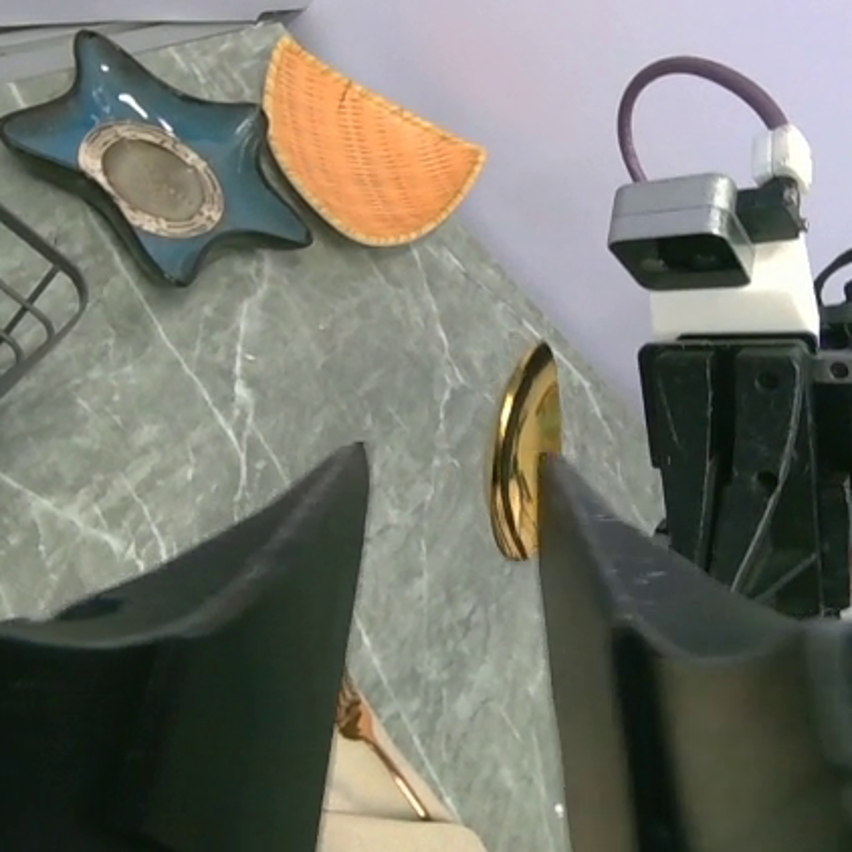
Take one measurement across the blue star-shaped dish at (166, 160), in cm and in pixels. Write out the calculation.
Actual size: about 17.5 cm
Opposite edges: (74, 76), (267, 245)
Size in pixels = sqrt((267 - 74)^2 + (245 - 76)^2) = 257 px
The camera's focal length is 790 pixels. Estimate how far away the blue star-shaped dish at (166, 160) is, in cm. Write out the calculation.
Distance = focal length * actual size / size in pixels = 790 * 17.5 / 257 = 53.8 cm
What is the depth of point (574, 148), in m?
0.811
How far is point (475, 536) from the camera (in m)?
0.623
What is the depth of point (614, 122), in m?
0.783
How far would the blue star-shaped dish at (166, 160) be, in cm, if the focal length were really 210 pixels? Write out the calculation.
Distance = focal length * actual size / size in pixels = 210 * 17.5 / 257 = 14.3 cm
